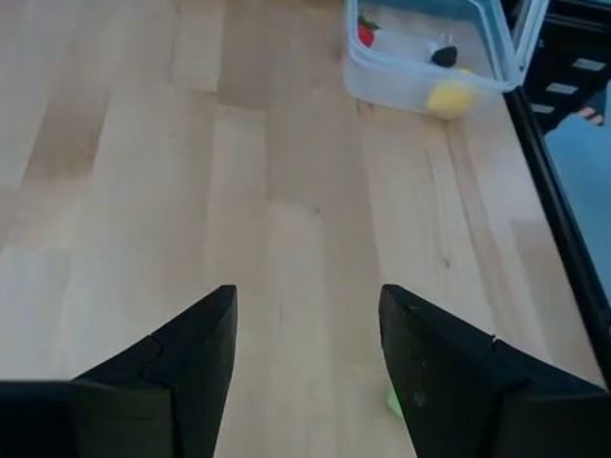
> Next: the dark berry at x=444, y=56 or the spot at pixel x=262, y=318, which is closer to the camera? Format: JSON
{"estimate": "spot at pixel x=262, y=318"}
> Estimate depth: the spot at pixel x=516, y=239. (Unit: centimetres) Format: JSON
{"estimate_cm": 39.4}
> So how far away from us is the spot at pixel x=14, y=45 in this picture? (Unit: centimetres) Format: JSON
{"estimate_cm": 34.9}
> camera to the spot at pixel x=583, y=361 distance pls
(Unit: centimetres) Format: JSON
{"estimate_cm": 35.1}
